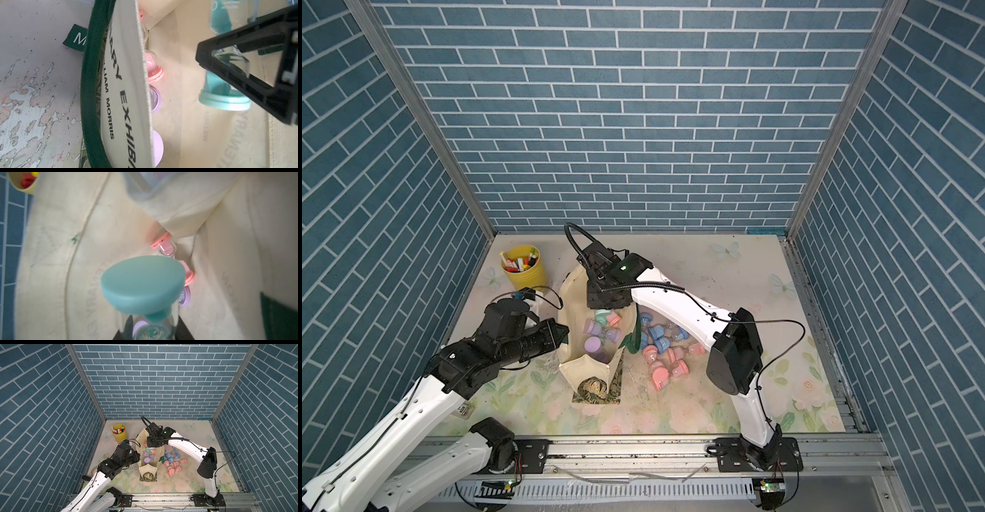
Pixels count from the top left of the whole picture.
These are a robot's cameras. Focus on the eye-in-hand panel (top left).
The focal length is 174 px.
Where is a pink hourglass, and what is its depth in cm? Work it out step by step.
Position in the image: (154, 69)
Edge pixels: (153, 54), (156, 80)
Span in the image = sqrt((156 - 153)^2 + (80 - 54)^2) = 26 px
Actual span: about 4.1 cm
Distance from the camera = focal length * actual span / span in the image = 174 * 4.1 / 26 = 27.4 cm
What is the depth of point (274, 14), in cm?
11.4
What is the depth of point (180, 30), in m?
0.250
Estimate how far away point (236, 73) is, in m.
0.125
